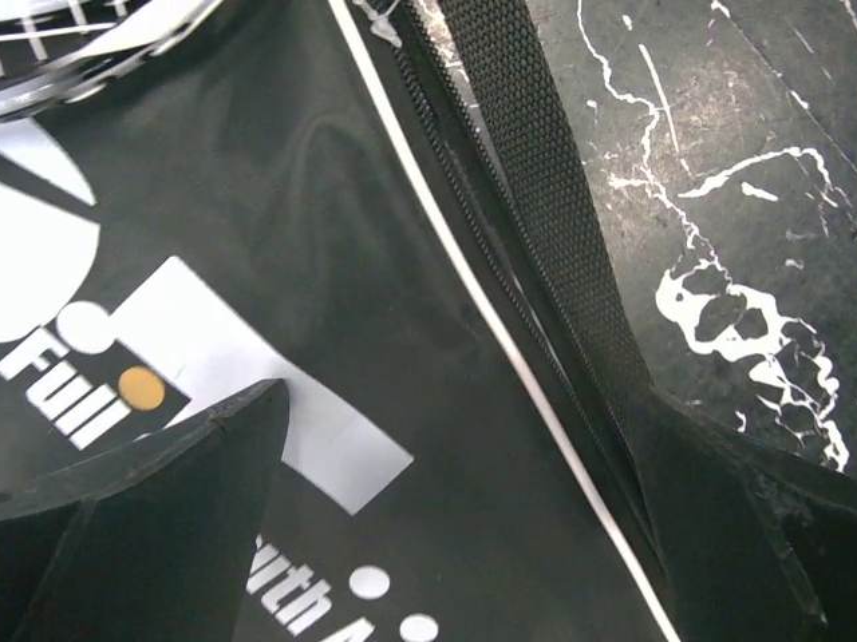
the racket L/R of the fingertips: Left.
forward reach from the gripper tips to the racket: 3.7 centimeters.
